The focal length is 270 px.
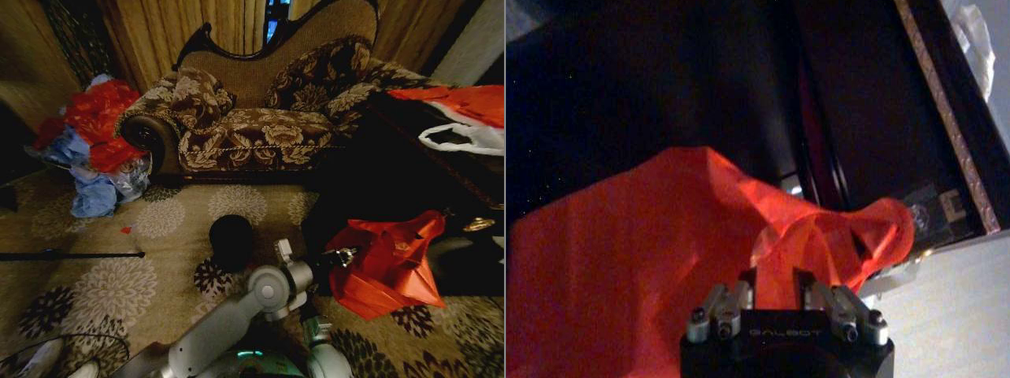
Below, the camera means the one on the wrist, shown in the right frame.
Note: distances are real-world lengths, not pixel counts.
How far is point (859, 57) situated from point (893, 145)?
108 millimetres

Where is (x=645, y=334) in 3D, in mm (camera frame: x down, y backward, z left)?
(115, -280, 118)

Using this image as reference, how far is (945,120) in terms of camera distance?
0.324m

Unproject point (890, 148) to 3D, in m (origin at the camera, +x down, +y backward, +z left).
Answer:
(-0.040, -0.343, -0.173)

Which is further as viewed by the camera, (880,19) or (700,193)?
(880,19)

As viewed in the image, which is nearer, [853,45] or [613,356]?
[613,356]

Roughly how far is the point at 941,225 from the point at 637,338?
1.169 feet

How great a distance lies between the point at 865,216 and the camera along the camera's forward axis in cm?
31.0

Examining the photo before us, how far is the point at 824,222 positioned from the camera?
30.2cm

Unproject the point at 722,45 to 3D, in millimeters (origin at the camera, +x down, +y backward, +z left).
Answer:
(-187, -465, 61)

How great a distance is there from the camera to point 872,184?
0.336 m

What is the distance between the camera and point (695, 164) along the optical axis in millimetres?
324

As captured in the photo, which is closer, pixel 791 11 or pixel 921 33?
pixel 921 33

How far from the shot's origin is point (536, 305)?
0.320 m

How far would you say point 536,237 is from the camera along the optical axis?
35.5 centimetres

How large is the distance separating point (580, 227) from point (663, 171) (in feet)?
0.392

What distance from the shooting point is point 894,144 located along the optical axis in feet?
1.124

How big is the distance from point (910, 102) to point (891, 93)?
1.01 inches

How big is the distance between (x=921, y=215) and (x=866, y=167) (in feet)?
0.255

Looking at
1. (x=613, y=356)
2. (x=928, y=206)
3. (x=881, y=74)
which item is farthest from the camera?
(x=881, y=74)

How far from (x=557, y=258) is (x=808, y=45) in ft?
1.315

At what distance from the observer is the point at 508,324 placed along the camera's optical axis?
0.315 m

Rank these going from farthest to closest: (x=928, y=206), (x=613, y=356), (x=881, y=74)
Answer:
(x=881, y=74) > (x=928, y=206) > (x=613, y=356)
